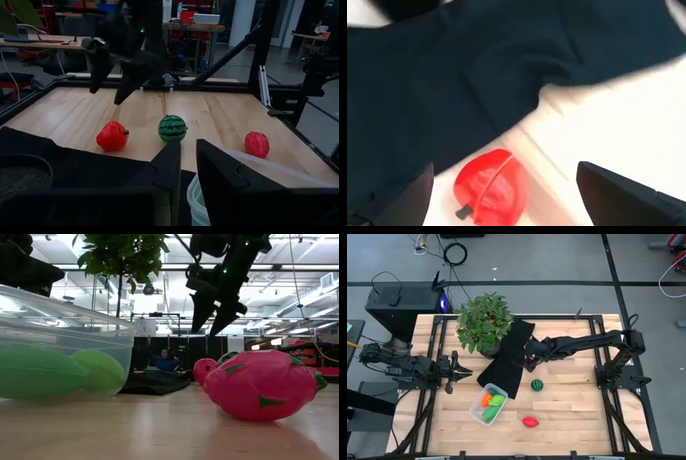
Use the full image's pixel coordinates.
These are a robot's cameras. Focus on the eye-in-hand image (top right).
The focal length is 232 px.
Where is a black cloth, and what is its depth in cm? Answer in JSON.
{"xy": [403, 108], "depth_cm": 22.2}
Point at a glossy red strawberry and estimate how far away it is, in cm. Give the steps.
Location: (490, 189)
Edges: (474, 158), (515, 224)
Apparent size = √((515 − 474)² + (224 − 158)²) = 78 px
Physical size ≈ 5.7 cm
Depth = focal length × physical size / apparent size = 232 × 5.7 / 78 = 17.0 cm
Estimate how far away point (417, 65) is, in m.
0.226
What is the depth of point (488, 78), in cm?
22.8
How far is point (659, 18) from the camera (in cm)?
23.3
